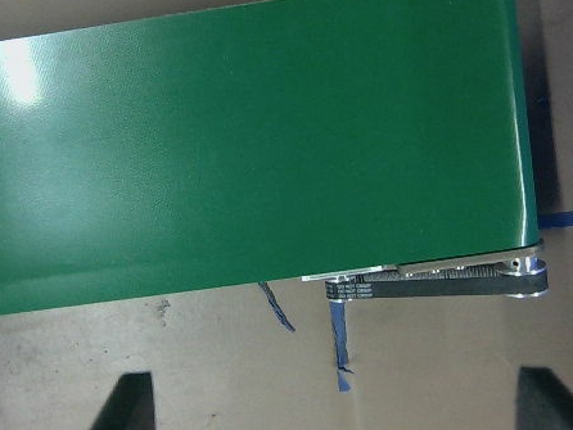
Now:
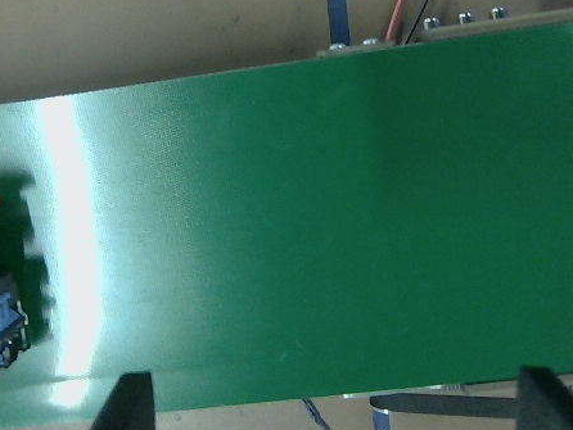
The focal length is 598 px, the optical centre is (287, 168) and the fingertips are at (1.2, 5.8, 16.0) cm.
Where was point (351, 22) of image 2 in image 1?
out of view
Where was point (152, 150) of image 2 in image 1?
[118, 78]
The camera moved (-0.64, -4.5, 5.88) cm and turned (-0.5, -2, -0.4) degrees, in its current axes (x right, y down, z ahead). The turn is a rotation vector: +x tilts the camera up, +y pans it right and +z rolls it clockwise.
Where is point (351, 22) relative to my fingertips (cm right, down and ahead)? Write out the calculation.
Match in image 1: out of view, so can't triangulate
Estimated depth ~ 32.0 cm
Right of the camera = (x - centre x) * depth / focal length = (351 - 287) * 32.0 / 598 = 3.4 cm
Down from the camera = (y - centre y) * depth / focal length = (22 - 168) * 32.0 / 598 = -7.8 cm
From the fingertips = (right, down, depth) - fingertips = (3.4, -7.8, 32.0) - (1.2, 5.8, 16.0) = (2.2, -13.6, 16.0) cm
Is that point where the fingertips would close? no
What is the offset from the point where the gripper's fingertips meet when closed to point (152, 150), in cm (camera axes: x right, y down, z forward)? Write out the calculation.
Match in image 1: (118, 78)
Lens distortion: small
Corrected for the turn = (118, 78) rotated by (0.5, 2, 0.4) degrees = (141, 72)
Shift in y = 72 - 150 = -78 px
Pixels from centre = 72 - 168 = -96 px
Depth = (focal length * move down - pixels from centre * move ahead) / shift = (598 * (-4.5) - (-96) * 5.88) / (-78) = (-2691 - (-564.48)) / (-78) = -2126.52 / (-78) = 27.3 cm
Right of the camera = (x - centre x) * depth / focal length = (152 - 287) * 27.3 / 598 = -6.2 cm
Down from the camera = (y - centre y) * depth / focal length = (150 - 168) * 27.3 / 598 = -0.8 cm
From the fingertips = (right, down, depth) - fingertips = (-6.2, -0.8, 27.3) - (1.2, 5.8, 16.0) = (-7.4, -6.6, 11.3) cm
Is that point where the fingertips would close? no
